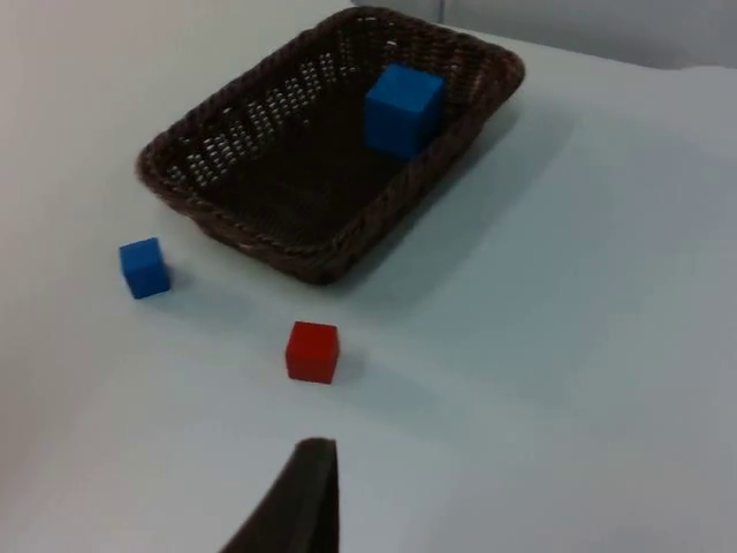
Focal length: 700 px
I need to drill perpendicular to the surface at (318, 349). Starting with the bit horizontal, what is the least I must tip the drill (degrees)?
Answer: 87 deg
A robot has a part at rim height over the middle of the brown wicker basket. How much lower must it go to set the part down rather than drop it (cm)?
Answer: 6 cm
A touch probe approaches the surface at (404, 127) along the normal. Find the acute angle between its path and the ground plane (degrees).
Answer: 1 deg
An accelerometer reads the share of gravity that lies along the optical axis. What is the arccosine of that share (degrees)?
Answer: 43 deg
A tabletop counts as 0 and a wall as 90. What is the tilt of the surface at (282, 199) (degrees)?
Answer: 1 deg
